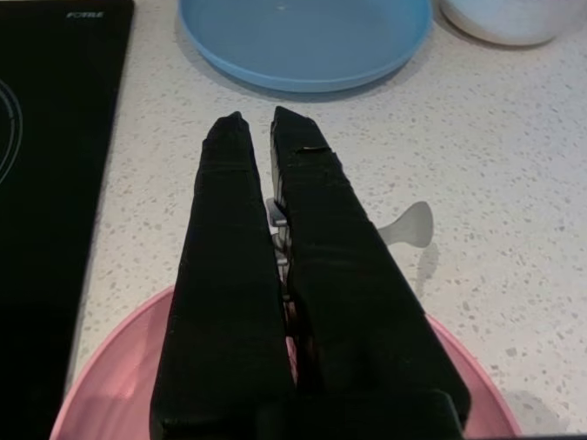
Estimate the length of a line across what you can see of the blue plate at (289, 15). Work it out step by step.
True span ≈ 19.7 cm
Edges: (180, 15), (430, 15)
Span in the image = 430 - 180 = 250 px
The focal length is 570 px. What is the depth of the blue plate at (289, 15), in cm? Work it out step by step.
Distance = focal length × true span / span in the image = 570 × 19.7 / 250 = 44.9 cm
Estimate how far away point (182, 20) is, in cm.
43.8
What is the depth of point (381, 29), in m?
0.456
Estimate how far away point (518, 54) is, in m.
0.445
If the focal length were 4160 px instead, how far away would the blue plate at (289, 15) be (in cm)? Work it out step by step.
Distance = focal length × true span / span in the image = 4160 × 19.7 / 250 = 327.8 cm
